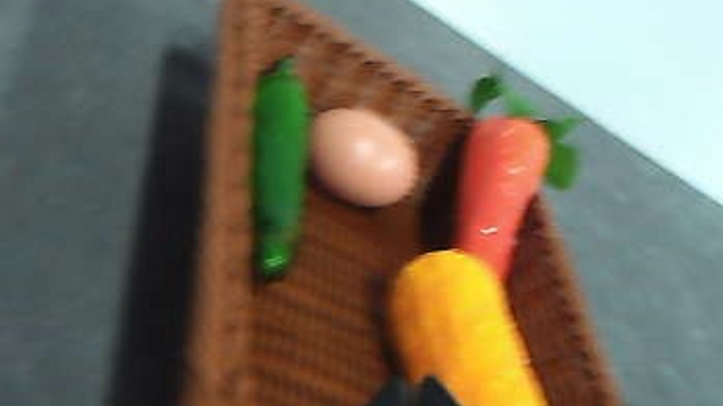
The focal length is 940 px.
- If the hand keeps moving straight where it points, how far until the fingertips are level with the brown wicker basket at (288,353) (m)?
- 0.210 metres.
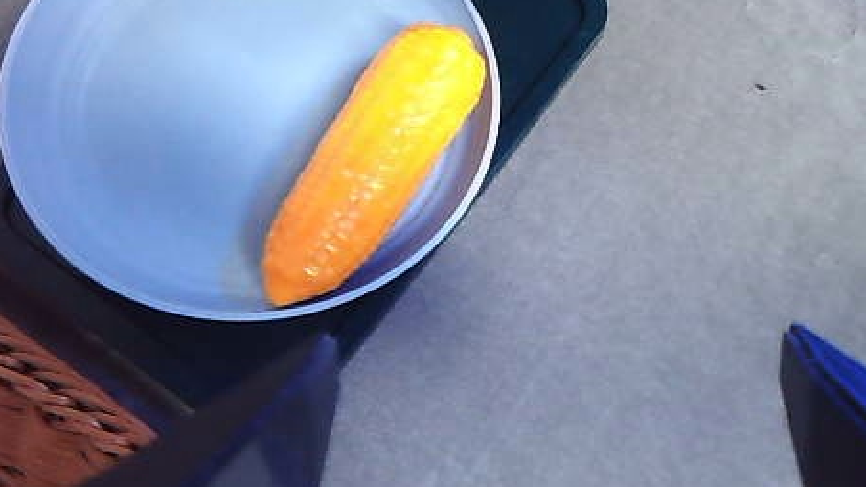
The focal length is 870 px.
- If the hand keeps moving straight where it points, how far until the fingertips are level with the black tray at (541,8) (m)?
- 0.337 metres.
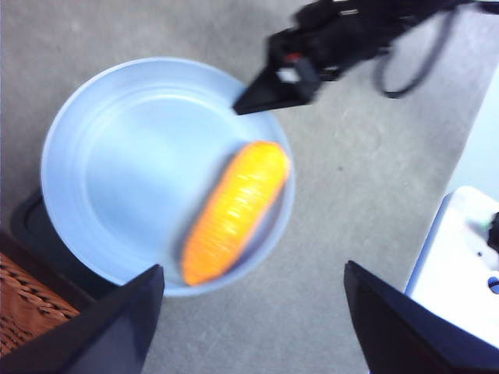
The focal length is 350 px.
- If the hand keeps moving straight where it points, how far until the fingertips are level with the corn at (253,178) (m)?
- 0.208 metres.
